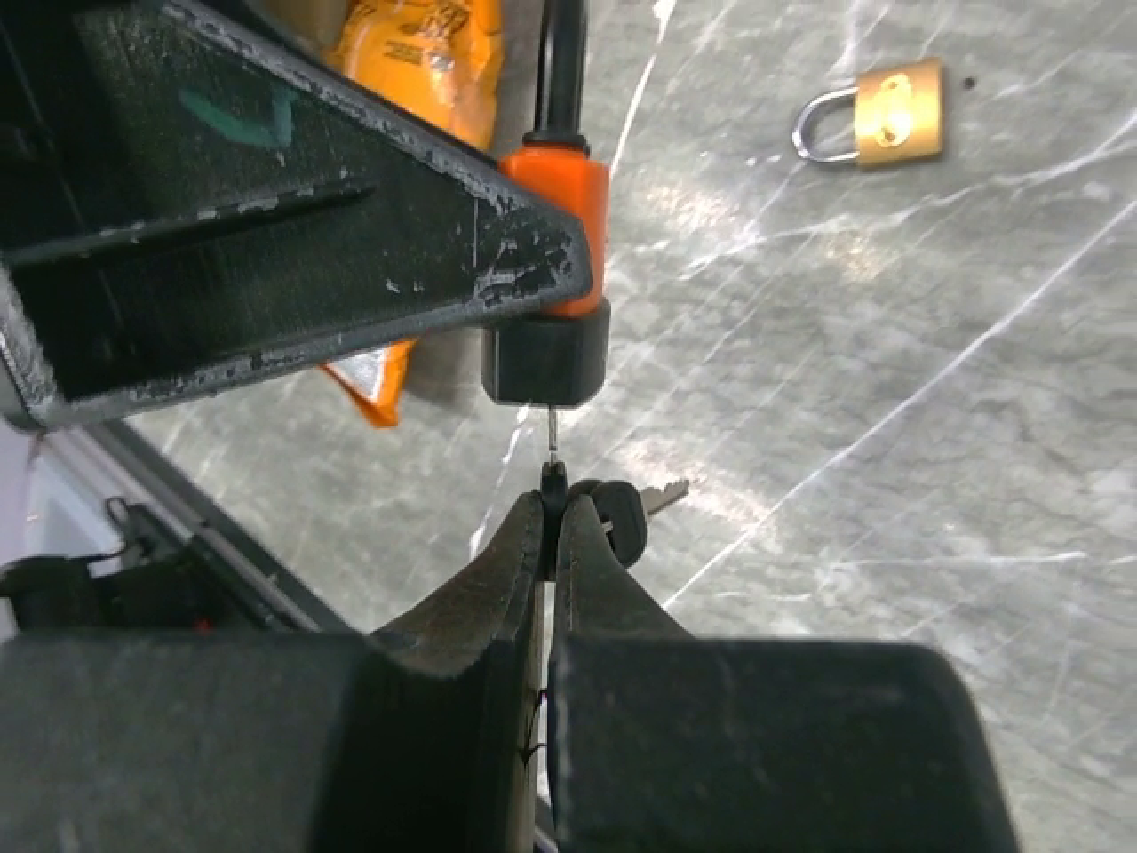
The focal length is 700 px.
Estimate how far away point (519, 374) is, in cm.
11.9
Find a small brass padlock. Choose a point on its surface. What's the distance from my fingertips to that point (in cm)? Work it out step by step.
Where the fingertips would meet: at (556, 509), depth ≈ 14.9 cm
Small brass padlock: at (898, 102), depth ≈ 27.3 cm
Ahead = object depth - fingertip depth = 27.3 - 14.9 = 12.4 cm
Right of the fingertips ≈ 13.0 cm
Down from the fingertips ≈ -14.5 cm
Straight-line distance = √(ahead² + right² + down²) = √(12.4² + 13.0² + (-14.5)²) = 23.1 cm
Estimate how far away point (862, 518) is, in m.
0.302
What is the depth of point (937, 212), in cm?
28.0
